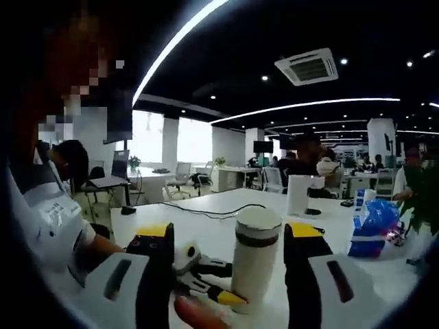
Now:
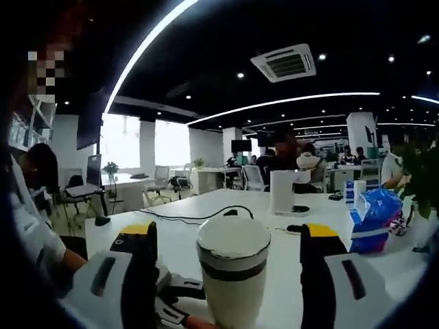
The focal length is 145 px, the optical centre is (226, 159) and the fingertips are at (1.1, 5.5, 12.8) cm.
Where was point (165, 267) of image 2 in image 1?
[197, 249]
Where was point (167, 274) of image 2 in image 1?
[197, 255]
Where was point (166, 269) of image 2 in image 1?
[198, 250]
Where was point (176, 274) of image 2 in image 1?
[204, 255]
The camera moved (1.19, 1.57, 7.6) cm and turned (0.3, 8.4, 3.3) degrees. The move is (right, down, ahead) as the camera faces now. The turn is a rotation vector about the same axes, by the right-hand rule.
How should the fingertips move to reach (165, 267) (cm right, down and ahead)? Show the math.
In image 1: (197, 249)
Lens distortion: too large to triangulate
Depth by eye ≈ 16.7 cm
Right of the camera ≈ -9.7 cm
Down from the camera ≈ 17.2 cm
Offset = (right, down, depth) − fingertips = (-9.7, 17.2, 16.7) − (1.1, 5.5, 12.8) = (-10.8, 11.7, 3.9) cm
Between the fingers? no
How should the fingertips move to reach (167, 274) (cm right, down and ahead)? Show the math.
In image 1: (197, 255)
Lens distortion: too large to triangulate
Depth by eye ≈ 15.7 cm
Right of the camera ≈ -9.3 cm
Down from the camera ≈ 17.9 cm
Offset = (right, down, depth) − fingertips = (-9.3, 17.9, 15.7) − (1.1, 5.5, 12.8) = (-10.4, 12.4, 2.9) cm
Between the fingers? no
